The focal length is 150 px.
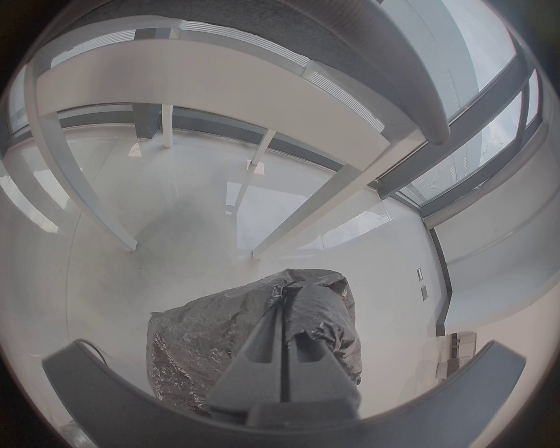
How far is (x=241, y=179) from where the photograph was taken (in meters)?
0.509

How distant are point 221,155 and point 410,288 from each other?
1.344 meters

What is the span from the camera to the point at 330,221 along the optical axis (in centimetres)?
64.0

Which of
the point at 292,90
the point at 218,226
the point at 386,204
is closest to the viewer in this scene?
the point at 292,90

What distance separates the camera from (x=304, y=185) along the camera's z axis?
66.1 centimetres

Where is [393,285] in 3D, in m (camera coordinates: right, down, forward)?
(0.628, 0.335, 0.686)

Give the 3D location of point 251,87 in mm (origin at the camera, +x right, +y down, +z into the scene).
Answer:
(-16, -76, 65)

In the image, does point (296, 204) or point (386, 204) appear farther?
point (386, 204)

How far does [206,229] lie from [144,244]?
168 millimetres

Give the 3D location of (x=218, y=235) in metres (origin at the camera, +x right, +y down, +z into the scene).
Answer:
(-0.171, 0.028, 0.397)

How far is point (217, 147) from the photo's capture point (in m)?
0.518

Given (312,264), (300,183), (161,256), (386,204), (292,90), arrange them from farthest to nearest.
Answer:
(386,204)
(300,183)
(312,264)
(161,256)
(292,90)

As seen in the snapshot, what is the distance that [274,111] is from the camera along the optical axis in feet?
0.267

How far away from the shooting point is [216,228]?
0.404 metres

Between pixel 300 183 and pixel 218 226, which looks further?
pixel 300 183

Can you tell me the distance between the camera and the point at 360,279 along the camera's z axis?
584 mm

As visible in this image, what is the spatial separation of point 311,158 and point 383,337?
954 mm

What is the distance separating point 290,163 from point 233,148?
26.7 centimetres

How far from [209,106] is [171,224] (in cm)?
37.6

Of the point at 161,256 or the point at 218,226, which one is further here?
the point at 218,226

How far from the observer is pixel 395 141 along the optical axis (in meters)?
0.103

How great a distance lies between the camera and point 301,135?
0.102 meters

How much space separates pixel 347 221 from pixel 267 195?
414mm
